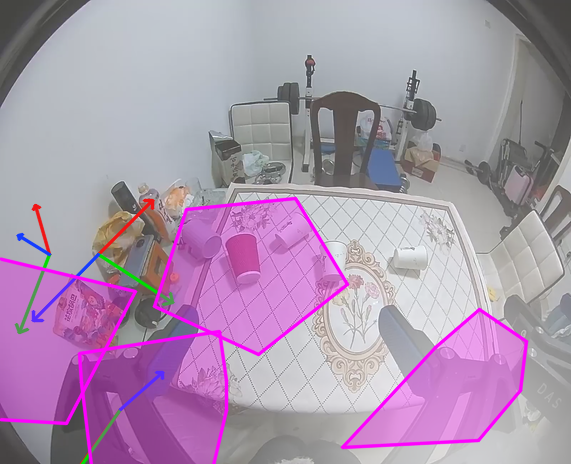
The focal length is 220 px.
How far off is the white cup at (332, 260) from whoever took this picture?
The estimated depth of the white cup at (332, 260) from the camera is 20.4 inches.
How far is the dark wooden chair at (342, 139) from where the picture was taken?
Relative to the camera, the dark wooden chair at (342, 139) sits at a depth of 46.0 inches.
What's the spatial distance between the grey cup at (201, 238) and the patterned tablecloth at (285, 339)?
Between the grey cup at (201, 238) and the patterned tablecloth at (285, 339), the distance is 13.3 inches.
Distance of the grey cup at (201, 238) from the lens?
In this image, the depth of the grey cup at (201, 238) is roughly 22.0 inches.
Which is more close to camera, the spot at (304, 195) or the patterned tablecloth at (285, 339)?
Of the spot at (304, 195) and the patterned tablecloth at (285, 339), the shallower in depth is the patterned tablecloth at (285, 339).
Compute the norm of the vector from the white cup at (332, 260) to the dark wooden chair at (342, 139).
The direct distance between the white cup at (332, 260) and the dark wooden chair at (342, 139) works out to 37.1 inches.
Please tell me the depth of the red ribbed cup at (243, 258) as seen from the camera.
Looking through the camera, the red ribbed cup at (243, 258) is about 20.6 inches away.
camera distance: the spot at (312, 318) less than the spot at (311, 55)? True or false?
True
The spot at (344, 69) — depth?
In this image, the depth of the spot at (344, 69) is roughly 61.8 inches.
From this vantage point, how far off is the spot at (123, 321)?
By my estimate, the spot at (123, 321) is 18.6 inches from the camera.
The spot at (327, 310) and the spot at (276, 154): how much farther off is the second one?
From the camera, the spot at (276, 154) is more distant than the spot at (327, 310) by 35.3 inches.
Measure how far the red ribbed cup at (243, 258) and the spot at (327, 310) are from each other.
Taking depth into account, the red ribbed cup at (243, 258) and the spot at (327, 310) are 9.4 inches apart.
